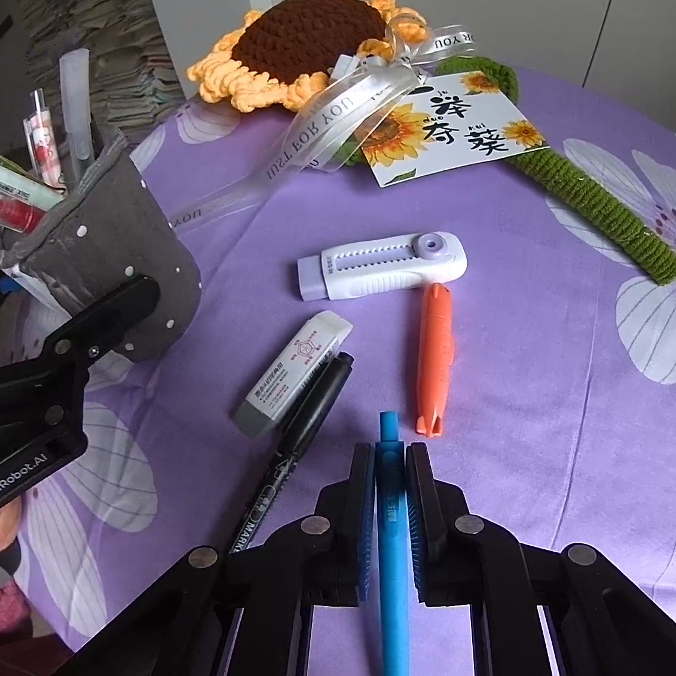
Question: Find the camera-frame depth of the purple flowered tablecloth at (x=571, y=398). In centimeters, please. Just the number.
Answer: 15.4

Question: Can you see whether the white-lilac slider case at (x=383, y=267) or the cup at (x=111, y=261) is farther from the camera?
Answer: white-lilac slider case

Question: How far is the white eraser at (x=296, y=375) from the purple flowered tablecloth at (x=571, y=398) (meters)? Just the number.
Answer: 0.123

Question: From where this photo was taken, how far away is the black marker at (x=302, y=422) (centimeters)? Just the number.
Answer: 14.0

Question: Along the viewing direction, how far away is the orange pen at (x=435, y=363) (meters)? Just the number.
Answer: 0.150

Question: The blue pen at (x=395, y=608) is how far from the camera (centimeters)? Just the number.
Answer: 11.0

